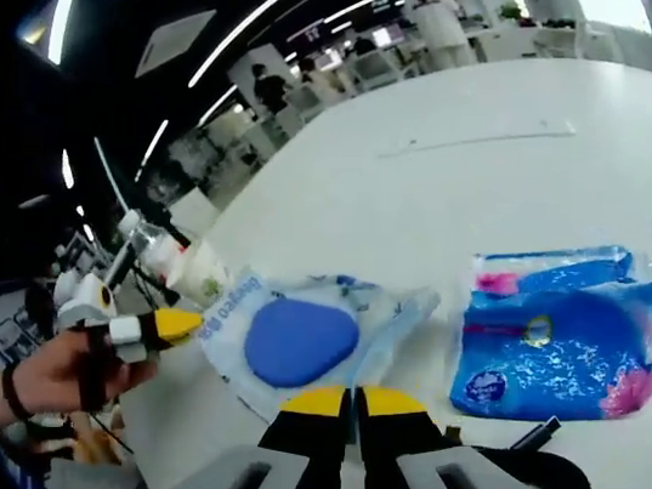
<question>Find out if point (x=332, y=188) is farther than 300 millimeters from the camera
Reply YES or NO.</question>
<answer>YES</answer>
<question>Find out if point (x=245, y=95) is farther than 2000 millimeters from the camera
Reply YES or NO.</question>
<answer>YES</answer>
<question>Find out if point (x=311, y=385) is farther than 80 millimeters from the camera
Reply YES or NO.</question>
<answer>YES</answer>
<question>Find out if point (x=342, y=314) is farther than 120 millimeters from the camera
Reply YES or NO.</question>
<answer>YES</answer>
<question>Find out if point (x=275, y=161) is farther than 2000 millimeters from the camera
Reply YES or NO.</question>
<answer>NO</answer>
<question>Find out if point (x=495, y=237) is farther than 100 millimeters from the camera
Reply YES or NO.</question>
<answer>YES</answer>
